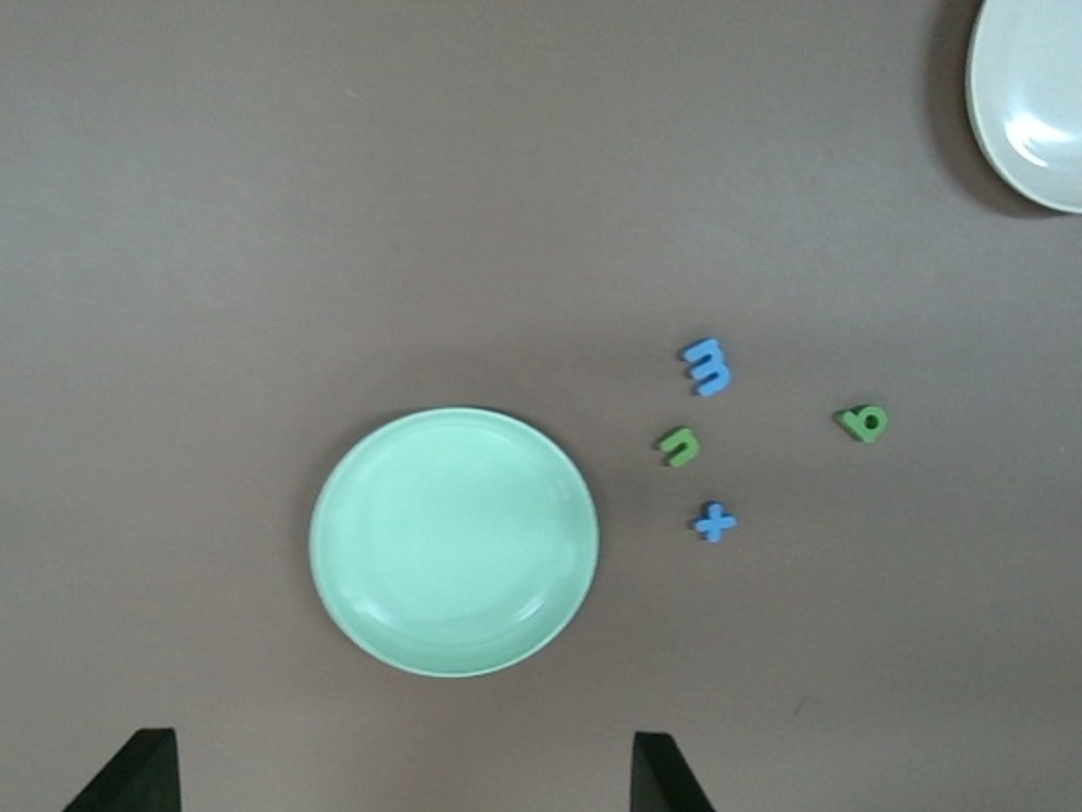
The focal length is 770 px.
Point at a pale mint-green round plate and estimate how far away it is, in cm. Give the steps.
Location: (453, 527)
Endpoints: (310, 541), (596, 541)
Apparent size = 596 - 310 = 286 px
True size ≈ 20.1 cm
Depth = focal length · true size / apparent size = 770 · 20.1 / 286 = 54.1 cm
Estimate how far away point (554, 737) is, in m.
0.615
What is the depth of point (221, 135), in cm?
48.6
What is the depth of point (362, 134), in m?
0.492
